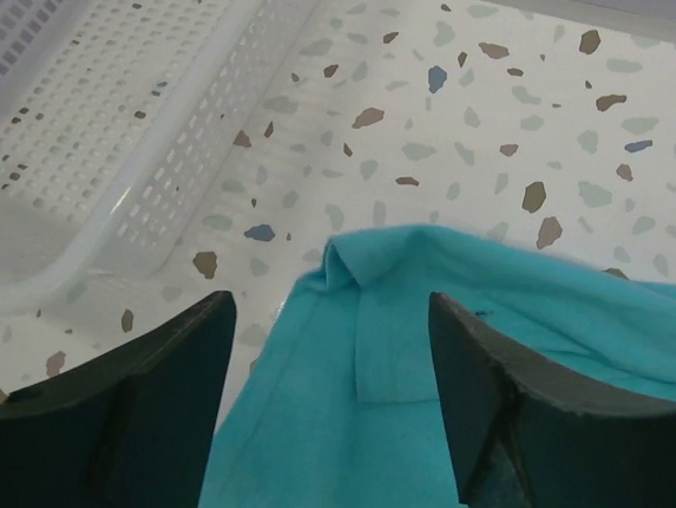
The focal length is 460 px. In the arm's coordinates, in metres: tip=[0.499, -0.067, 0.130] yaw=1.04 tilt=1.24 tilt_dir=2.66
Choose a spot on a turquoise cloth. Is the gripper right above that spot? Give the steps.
Turquoise cloth: pixel (333, 425)
Where the gripper would land: (369, 351)
Offset right in the picture ≈ -0.019 m
Offset up in the picture ≈ -0.038 m
Picture right, in the arm's axes = (cos(yaw), sin(yaw)) = (cos(1.04), sin(1.04)) = (0.506, 0.862)
Picture up, in the arm's axes = (-sin(yaw), cos(yaw)) = (-0.862, 0.506)
Move = offset right × picture right + offset up × picture up = -0.019 × (0.506, 0.862) + (-0.038) × (-0.862, 0.506) = (0.023, -0.036) m
Target = tip + move = (0.499, -0.067) + (0.023, -0.036) = (0.522, -0.103) m
Distance to move = √(0.023² + (-0.036)²) = 0.043 m
Lined up (within 0.02 m)? 0.043 ≥ 0.02, so no
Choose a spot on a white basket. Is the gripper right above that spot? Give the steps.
White basket: pixel (124, 58)
Where the gripper would land: (369, 351)
Offset right in the picture ≈ -0.184 m
Offset up in the picture ≈ 0.221 m
Picture right, in the arm's axes = (cos(yaw), sin(yaw)) = (cos(1.04), sin(1.04)) = (0.506, 0.862)
Picture up, in the arm's axes = (-sin(yaw), cos(yaw)) = (-0.862, 0.506)
Move = offset right × picture right + offset up × picture up = -0.184 × (0.506, 0.862) + 0.221 × (-0.862, 0.506) = (-0.284, -0.047) m
Target = tip + move = (0.499, -0.067) + (-0.284, -0.047) = (0.215, -0.114) m
Distance to move = √((-0.284)² + (-0.047)²) = 0.288 m
Lined up (within 0.02 m)? 0.288 ≥ 0.02, so no
